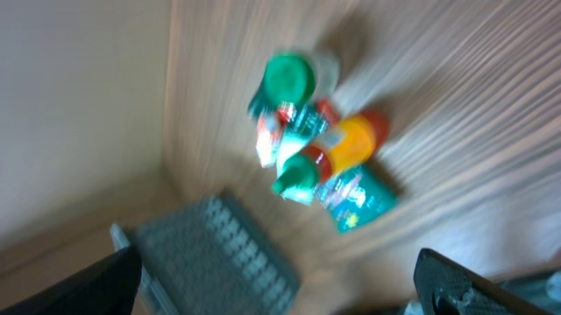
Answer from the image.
Is the width of the bottle at pixel (345, 145) above 22mm? Answer yes or no.
yes
